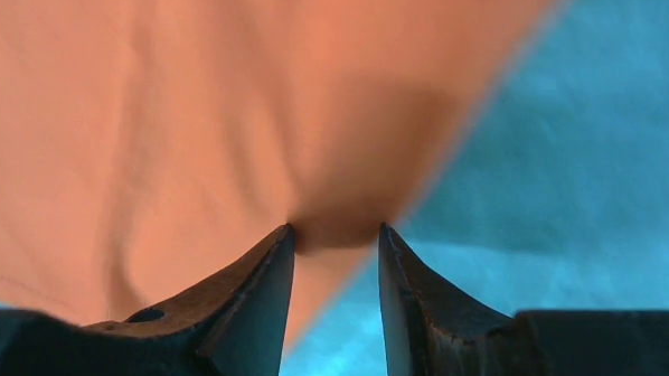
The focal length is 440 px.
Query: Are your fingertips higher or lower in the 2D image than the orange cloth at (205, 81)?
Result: lower
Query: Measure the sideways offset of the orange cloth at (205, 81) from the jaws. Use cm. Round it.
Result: left: 4 centimetres
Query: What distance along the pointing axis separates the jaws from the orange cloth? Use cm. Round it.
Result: 3 centimetres
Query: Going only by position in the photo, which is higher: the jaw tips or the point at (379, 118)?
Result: the point at (379, 118)
